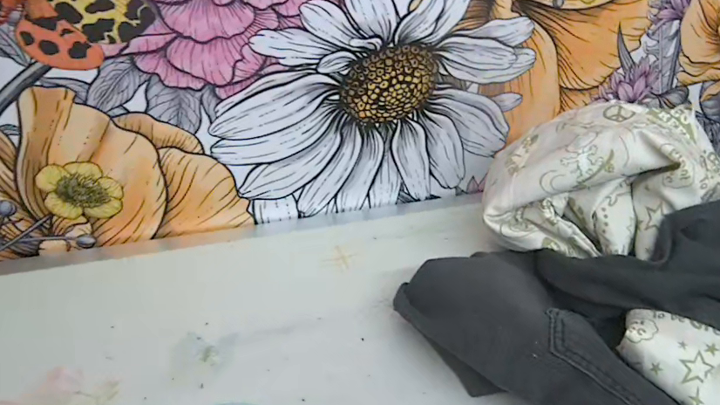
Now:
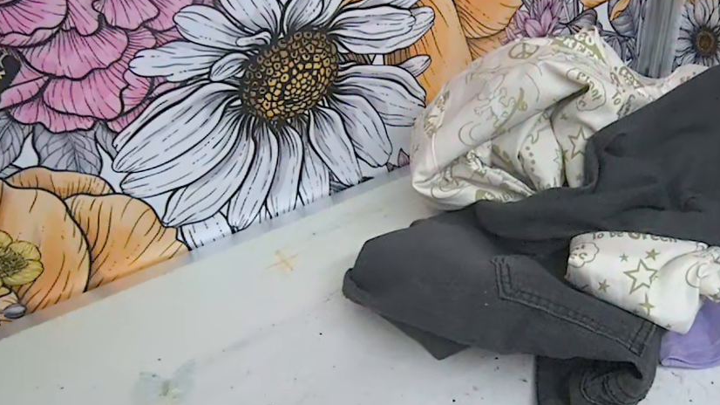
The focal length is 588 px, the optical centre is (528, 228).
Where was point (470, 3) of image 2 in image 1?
[571, 54]
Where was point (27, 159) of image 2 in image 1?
[136, 104]
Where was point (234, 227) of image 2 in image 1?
[301, 212]
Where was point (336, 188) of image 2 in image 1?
[403, 199]
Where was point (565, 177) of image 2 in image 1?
[633, 247]
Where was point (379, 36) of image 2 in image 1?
[480, 66]
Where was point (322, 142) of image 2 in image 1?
[403, 153]
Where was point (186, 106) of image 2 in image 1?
[288, 89]
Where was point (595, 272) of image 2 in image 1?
[650, 352]
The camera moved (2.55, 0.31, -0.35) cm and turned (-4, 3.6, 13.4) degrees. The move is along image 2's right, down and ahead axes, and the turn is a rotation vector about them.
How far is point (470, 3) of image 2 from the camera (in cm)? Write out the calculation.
Match in image 1: (571, 54)
Lens distortion: small, but non-square pixels can throw off triangulation
Depth ≈ 68.7 cm
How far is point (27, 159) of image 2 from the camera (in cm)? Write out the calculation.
Match in image 1: (136, 104)
Lens distortion: small, but non-square pixels can throw off triangulation
Depth ≈ 47.9 cm
